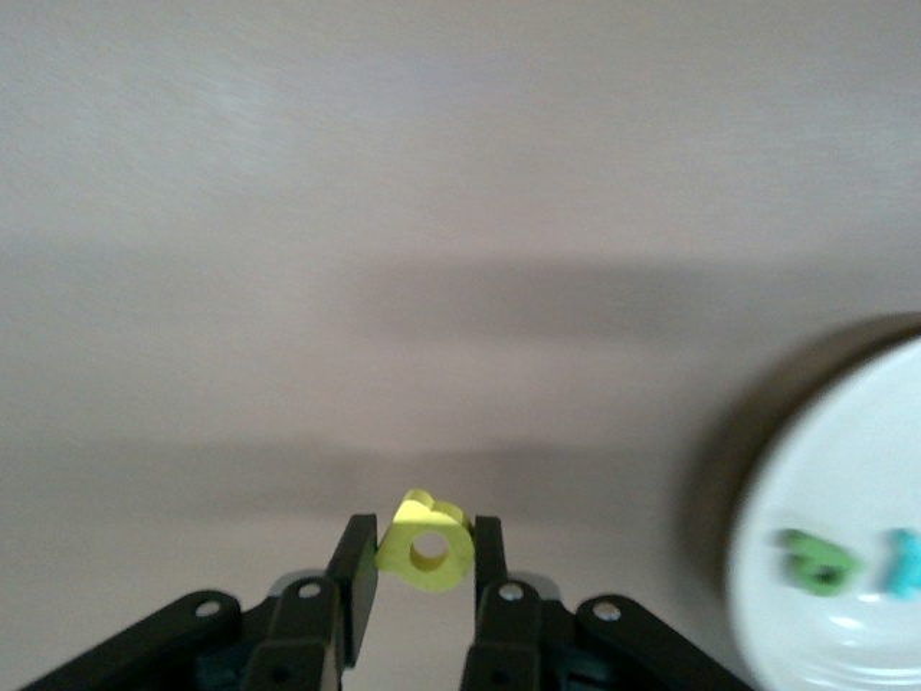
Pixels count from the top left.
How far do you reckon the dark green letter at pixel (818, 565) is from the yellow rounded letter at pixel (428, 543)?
18.9 cm
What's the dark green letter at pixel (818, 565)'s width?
3.1 cm
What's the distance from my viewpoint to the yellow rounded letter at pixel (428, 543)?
15.7 cm
